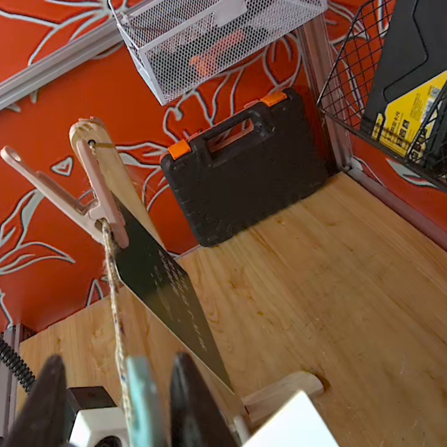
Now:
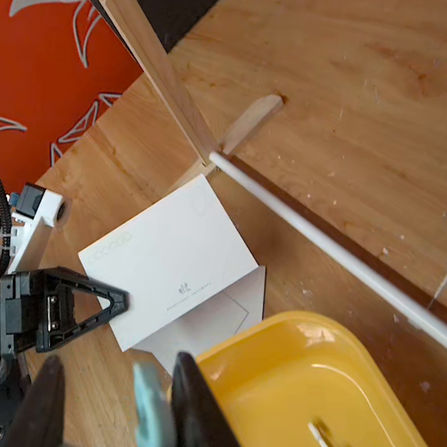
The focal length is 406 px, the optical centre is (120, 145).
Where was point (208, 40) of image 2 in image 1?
[269, 250]
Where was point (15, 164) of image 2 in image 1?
[54, 288]
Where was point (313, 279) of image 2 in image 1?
out of view
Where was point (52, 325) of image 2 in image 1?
out of view
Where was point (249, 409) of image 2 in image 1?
out of view
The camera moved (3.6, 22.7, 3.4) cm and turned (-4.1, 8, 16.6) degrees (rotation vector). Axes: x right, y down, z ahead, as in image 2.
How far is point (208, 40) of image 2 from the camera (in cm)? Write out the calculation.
Same point in image 1: (269, 250)
Lens distortion: small, but non-square pixels can throw off triangulation
Depth by eye ≈ 72.3 cm
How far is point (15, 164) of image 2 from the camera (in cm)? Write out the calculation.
Same point in image 1: (54, 288)
Lens distortion: small, but non-square pixels can throw off triangulation
Depth by eye ≈ 80.8 cm
